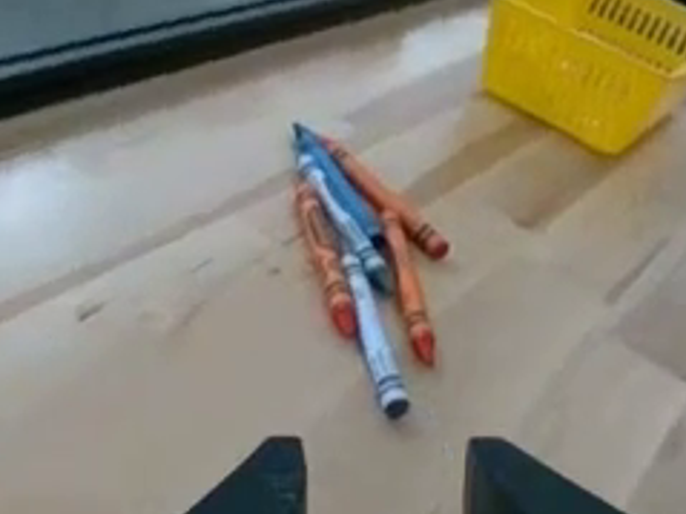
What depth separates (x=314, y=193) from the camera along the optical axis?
1.276ft

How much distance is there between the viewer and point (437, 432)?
0.970 ft

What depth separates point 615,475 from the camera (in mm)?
303

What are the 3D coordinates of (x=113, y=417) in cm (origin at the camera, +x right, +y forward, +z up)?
(-6.6, 26.1, -4.6)

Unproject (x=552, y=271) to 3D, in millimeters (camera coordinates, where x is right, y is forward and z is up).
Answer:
(89, 401, -7)

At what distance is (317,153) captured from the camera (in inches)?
16.27

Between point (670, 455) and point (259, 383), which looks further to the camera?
point (670, 455)

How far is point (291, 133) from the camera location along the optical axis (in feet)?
1.437

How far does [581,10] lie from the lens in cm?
63.2

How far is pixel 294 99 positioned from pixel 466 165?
0.301 feet

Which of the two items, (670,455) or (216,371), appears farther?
(670,455)

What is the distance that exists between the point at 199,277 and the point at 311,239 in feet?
0.179

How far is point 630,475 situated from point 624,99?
0.255 metres

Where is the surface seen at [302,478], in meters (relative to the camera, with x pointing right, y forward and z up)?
(-0.004, 0.090, -0.022)

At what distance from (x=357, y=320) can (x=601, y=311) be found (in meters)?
0.118

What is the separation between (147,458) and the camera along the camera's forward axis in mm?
252

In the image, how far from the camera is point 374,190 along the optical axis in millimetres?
401

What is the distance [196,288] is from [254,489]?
0.787 ft

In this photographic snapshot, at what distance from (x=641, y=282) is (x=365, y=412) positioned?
17.9 centimetres

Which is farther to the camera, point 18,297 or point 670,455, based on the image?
point 670,455

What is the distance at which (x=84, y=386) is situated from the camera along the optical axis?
0.268 m
